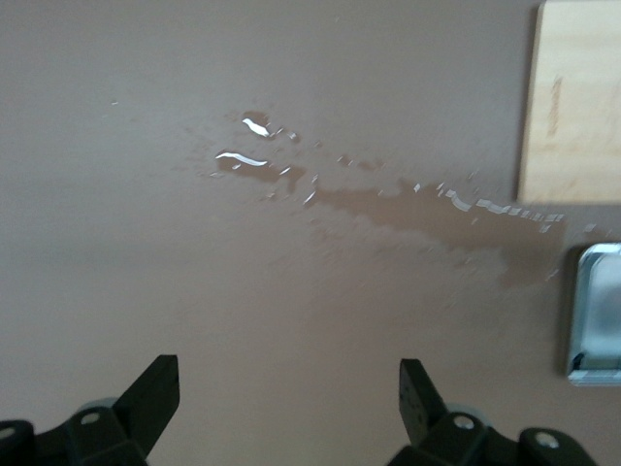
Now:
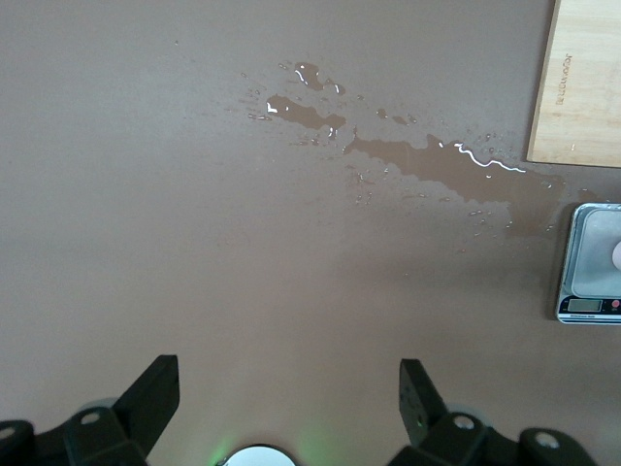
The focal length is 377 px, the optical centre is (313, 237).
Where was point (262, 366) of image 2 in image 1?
[238, 437]
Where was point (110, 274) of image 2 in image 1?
[70, 347]
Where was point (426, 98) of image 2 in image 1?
[394, 139]
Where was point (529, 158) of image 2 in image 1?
[521, 198]
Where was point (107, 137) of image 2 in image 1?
[52, 206]
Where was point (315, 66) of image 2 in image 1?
[265, 114]
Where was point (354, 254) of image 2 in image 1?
[328, 316]
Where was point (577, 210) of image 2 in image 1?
[583, 256]
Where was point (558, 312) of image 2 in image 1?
[569, 371]
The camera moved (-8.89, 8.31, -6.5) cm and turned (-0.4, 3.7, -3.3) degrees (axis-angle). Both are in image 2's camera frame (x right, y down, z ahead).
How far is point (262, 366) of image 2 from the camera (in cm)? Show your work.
In image 1: (238, 437)
Lens distortion: small
Corrected for the turn = (238, 437) rotated by (0.4, -3.7, 3.3) degrees = (201, 431)
Parallax in y = 431 - 366 = 65 px
Pixels from centre = 431 - 237 = 194 px
Depth = (focal length * move down - pixels from centre * move ahead) / parallax = (377 * 8.31 - 194 * (-6.5)) / 65 = (3132.87 - (-1261)) / 65 = 4393.87 / 65 = 67.6 cm
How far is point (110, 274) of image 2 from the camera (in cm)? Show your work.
In image 1: (70, 347)
Lens distortion: small
Corrected for the turn = (70, 347) rotated by (0.4, -3.7, 3.3) degrees = (28, 334)
Parallax in x = 28 - 110 = -82 px
Pixels from centre = 28 - 313 = -285 px
Depth = (focal length * move right - pixels from centre * move ahead) / parallax = (377 * (-8.89) - (-285) * (-6.5)) / (-82) = (-3351.53 - 1852.5) / (-82) = -5204.03 / (-82) = 63.5 cm
